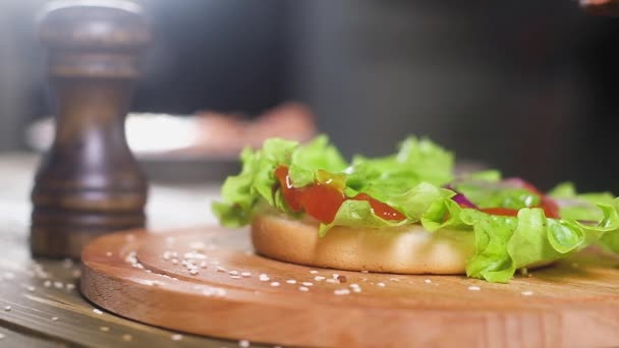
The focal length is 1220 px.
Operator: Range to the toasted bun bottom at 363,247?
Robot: Depth: 43.1 centimetres.
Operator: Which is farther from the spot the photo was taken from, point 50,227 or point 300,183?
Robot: My answer is point 50,227.
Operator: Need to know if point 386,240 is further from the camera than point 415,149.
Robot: No
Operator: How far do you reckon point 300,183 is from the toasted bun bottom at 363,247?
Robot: That's roughly 3.3 centimetres.
